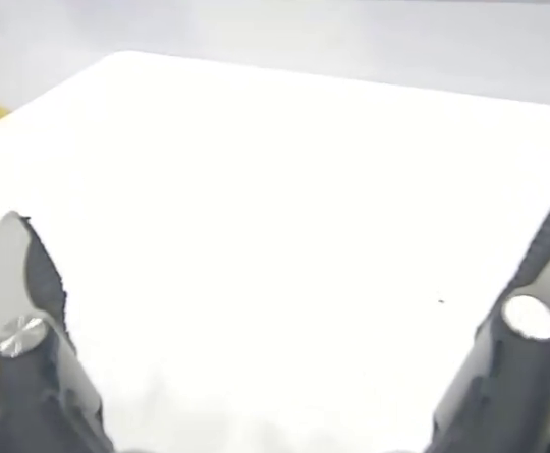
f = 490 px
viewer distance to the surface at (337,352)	27.0 cm.
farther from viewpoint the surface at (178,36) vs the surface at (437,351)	The surface at (178,36).
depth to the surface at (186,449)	25.1 cm.
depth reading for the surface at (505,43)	153.1 cm.
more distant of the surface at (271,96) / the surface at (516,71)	The surface at (516,71).
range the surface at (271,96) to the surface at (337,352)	29.4 cm.
